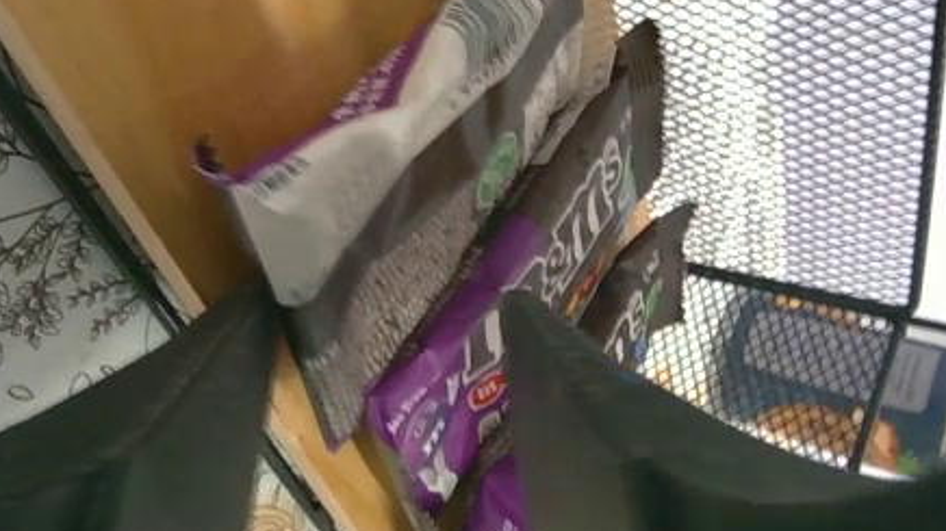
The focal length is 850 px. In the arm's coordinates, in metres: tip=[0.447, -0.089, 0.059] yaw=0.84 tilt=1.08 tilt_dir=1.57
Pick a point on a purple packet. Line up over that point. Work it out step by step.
Purple packet: at (359, 217)
Going straight down, the gripper lands at: (375, 305)
Error right in the picture ≈ -0.009 m
Error up in the picture ≈ 0.017 m
Picture right, in the arm's axes = (cos(yaw), sin(yaw)) = (cos(0.84), sin(0.84)) = (0.667, 0.745)
Picture up, in the arm's axes = (-sin(yaw), cos(yaw)) = (-0.745, 0.667)
Move = error right × picture right + error up × picture up = -0.009 × (0.667, 0.745) + 0.017 × (-0.745, 0.667) = (-0.019, 0.005) m
New position = tip + move = (0.447, -0.089) + (-0.019, 0.005) = (0.428, -0.084) m
Length of the move = √((-0.019)² + 0.005²) = 0.01965 m
Lined up to begin with (within 0.02 m)? 0.01965 < 0.02, so yes
